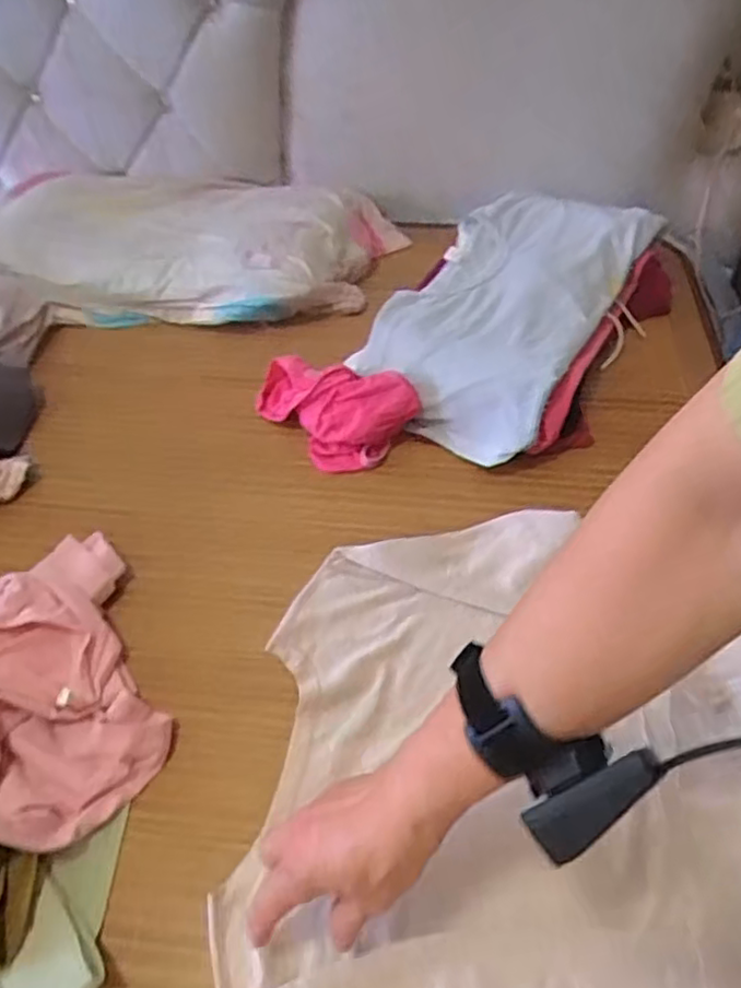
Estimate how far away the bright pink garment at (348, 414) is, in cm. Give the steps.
Endpoints: (256, 409), (420, 409)
Actual size ≈ 18.3 cm
Size in the image = 420 − 256 = 164 px
Focal length ≈ 710 px
Distance from the camera = focal length × actual size ÷ size in the image = 710 × 18.3 ÷ 164 = 79.2 cm
